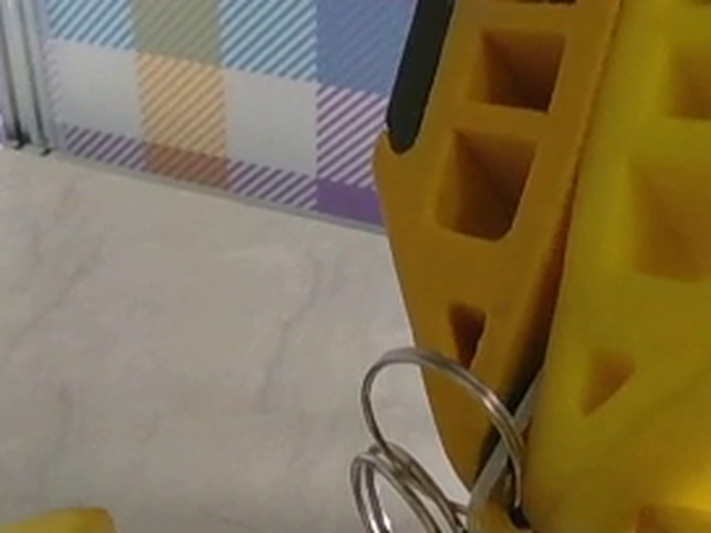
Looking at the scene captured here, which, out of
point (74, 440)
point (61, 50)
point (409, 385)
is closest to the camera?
point (74, 440)

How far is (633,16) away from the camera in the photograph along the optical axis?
9.1cm

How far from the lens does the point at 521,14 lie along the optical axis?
0.323 ft

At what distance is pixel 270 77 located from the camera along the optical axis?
86.0 cm

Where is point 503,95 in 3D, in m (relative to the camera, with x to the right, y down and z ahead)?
(0.015, -0.018, 0.104)

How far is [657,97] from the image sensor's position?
88 millimetres

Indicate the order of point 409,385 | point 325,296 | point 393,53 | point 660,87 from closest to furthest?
point 660,87
point 409,385
point 325,296
point 393,53

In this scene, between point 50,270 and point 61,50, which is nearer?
point 50,270

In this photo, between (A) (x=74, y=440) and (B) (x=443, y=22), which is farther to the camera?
(A) (x=74, y=440)

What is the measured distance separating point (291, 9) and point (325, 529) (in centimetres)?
43.4

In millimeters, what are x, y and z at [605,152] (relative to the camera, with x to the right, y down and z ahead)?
(22, -10, 90)

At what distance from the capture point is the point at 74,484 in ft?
1.911

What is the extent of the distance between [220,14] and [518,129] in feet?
2.574

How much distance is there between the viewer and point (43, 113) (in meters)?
0.958

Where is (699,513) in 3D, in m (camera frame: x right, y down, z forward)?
(0.029, 0.021, 0.088)

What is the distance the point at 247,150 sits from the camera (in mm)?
908

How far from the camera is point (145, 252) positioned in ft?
2.538

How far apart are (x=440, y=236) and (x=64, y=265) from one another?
0.692m

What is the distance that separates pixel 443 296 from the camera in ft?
0.324

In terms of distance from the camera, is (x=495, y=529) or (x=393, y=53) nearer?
(x=495, y=529)

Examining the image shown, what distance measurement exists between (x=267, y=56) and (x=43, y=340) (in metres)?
0.308

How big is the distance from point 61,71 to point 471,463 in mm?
915
